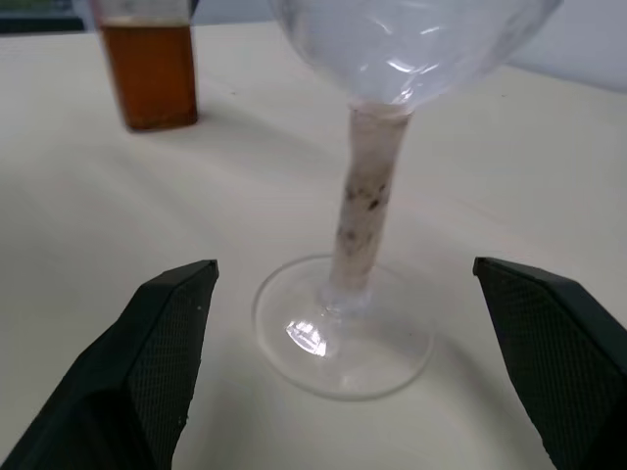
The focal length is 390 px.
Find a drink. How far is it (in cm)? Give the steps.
Position in the image: (151, 56)
Edges: (145, 22), (155, 128)
Span in the image = √((155 - 145)² + (128 - 22)²) = 106 px
True span ≈ 6.9 cm
Distance from the camera = focal length × true span / span in the image = 390 × 6.9 / 106 = 25.4 cm
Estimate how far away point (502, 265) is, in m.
0.091
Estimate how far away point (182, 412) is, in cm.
7.4
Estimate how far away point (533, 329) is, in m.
0.077
